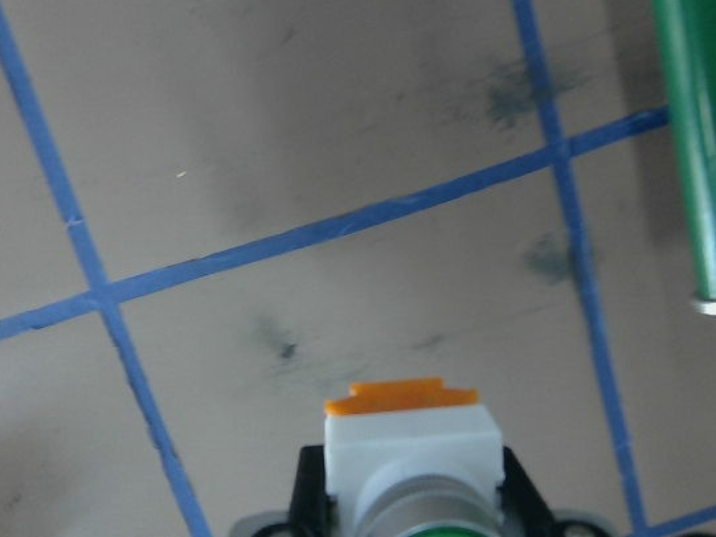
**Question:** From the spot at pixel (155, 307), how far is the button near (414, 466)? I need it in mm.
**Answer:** 220

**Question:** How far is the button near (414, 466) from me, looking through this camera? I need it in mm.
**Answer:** 129

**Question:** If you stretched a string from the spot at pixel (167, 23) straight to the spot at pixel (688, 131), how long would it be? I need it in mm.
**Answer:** 237

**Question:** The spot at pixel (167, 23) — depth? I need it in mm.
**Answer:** 287

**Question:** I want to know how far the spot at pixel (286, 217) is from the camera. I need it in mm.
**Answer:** 310

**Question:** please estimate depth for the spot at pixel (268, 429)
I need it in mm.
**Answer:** 334

